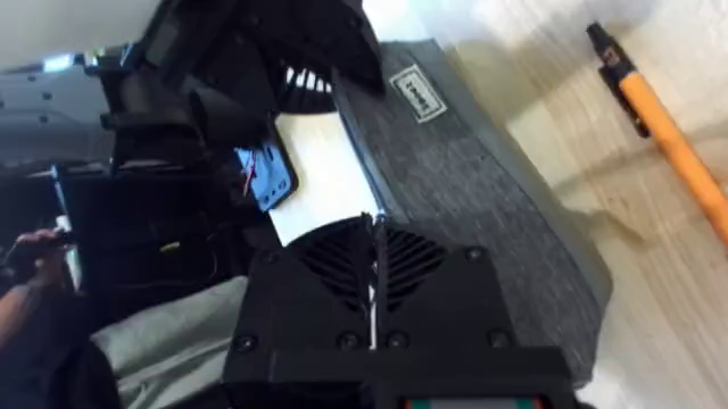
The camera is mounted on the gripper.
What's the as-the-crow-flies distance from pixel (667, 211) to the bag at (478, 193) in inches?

Roughly 3.9 in

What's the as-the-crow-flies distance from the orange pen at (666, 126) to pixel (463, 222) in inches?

Roughly 4.4 in

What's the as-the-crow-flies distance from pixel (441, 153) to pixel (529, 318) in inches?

Roughly 3.8 in

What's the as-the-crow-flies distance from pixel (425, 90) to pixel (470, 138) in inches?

Roughly 1.6 in

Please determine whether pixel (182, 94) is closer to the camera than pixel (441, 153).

No

